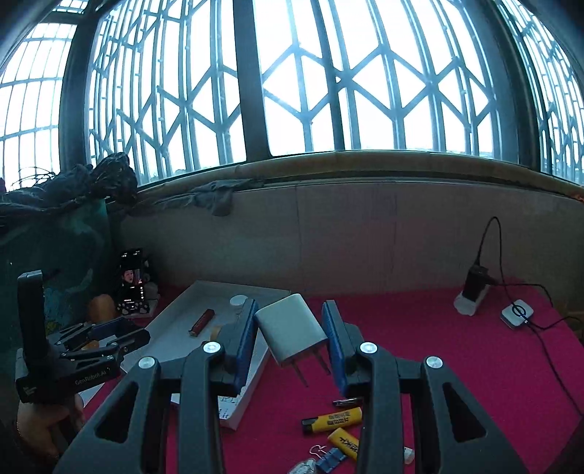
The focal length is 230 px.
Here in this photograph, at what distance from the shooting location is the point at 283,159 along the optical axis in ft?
1.462

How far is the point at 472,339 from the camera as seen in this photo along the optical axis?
0.283 metres

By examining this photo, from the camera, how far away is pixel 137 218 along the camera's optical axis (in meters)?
0.521

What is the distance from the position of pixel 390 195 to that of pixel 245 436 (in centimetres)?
46.9

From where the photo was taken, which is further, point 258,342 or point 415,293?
point 415,293

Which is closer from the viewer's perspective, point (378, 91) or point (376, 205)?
point (376, 205)

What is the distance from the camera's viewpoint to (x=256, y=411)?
0.252 metres

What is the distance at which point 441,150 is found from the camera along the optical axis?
516 millimetres

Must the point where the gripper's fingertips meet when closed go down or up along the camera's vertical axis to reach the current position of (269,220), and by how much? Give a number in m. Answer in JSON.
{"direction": "up", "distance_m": 0.090}

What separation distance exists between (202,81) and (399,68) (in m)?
0.625

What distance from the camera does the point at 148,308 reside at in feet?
1.470

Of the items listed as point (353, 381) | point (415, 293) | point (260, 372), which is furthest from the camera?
point (415, 293)

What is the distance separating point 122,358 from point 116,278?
0.463 metres

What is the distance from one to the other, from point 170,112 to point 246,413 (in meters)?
0.881

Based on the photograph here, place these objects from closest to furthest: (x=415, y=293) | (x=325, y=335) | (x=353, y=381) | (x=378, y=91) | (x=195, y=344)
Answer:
(x=353, y=381), (x=325, y=335), (x=195, y=344), (x=415, y=293), (x=378, y=91)

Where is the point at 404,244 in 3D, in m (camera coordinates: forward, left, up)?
(0.426, -0.238, 0.004)

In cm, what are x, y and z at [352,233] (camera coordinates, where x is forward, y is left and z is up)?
(43.9, -12.4, 2.7)

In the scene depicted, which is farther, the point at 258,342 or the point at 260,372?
the point at 258,342

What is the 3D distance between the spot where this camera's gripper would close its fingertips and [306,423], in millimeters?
208

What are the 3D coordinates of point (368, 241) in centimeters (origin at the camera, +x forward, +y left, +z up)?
(43.9, -16.0, 1.1)

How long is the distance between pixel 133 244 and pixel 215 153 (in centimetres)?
38.4

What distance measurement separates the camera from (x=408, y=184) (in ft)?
1.253

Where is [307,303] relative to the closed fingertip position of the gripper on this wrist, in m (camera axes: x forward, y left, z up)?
(0.356, -0.038, -0.089)

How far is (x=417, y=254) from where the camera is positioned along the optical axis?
428mm

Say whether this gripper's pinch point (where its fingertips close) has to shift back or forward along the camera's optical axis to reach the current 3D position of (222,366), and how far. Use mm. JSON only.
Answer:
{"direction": "back", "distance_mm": 59}

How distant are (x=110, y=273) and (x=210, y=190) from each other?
413mm

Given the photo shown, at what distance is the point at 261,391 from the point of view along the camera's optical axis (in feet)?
0.935
